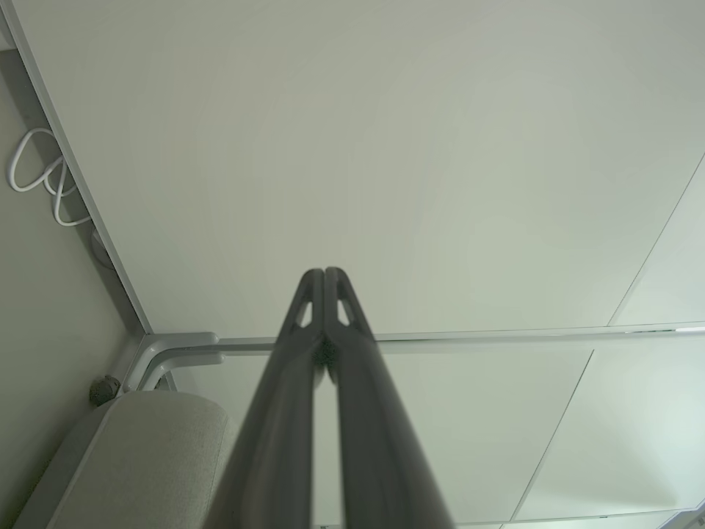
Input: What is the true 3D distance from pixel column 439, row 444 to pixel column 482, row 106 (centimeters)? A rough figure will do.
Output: Approximately 108 cm.
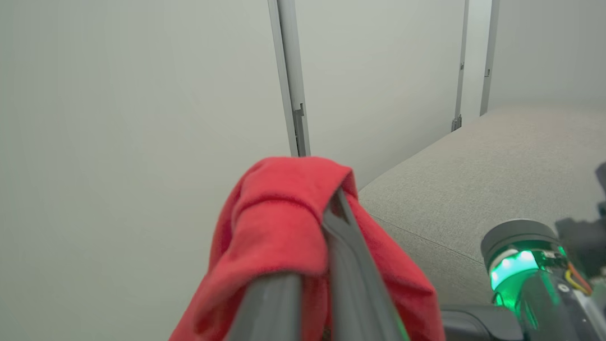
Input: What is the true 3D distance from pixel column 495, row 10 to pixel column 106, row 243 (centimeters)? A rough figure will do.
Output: Approximately 167 cm.
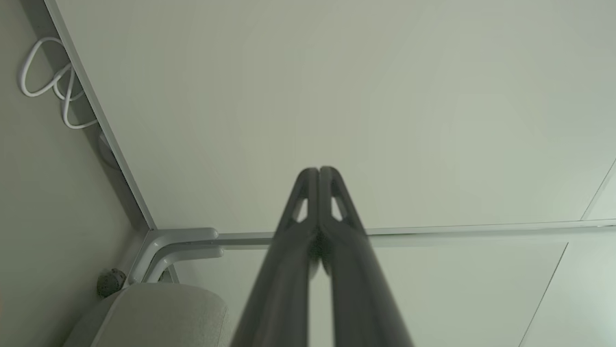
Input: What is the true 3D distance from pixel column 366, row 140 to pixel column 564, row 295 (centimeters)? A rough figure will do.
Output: Approximately 90 cm.
